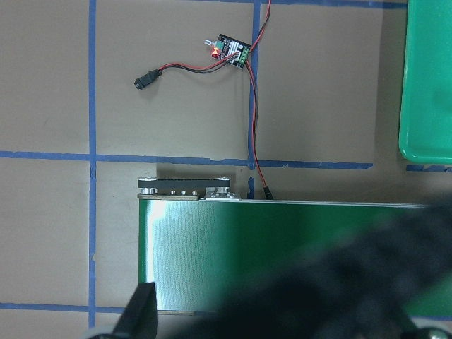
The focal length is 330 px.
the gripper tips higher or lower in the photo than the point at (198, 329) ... higher
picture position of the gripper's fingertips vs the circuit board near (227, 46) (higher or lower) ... lower
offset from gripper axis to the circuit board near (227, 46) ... 0.6 in to the left and 7.9 in up
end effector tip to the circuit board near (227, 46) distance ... 15.6 in
